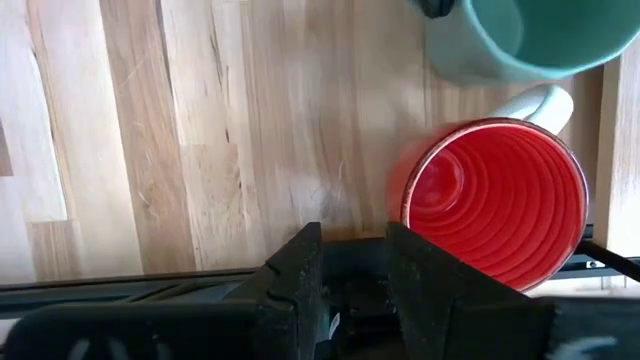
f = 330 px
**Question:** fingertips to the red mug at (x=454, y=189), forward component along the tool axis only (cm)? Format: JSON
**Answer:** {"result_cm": 12.1}

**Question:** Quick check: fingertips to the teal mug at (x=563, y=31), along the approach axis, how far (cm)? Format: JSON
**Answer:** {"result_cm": 11.7}

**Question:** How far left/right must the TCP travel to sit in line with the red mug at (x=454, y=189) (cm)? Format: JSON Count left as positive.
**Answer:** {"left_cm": -8.1}

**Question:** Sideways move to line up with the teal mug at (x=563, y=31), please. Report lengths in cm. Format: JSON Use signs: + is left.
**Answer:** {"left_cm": -13.2}

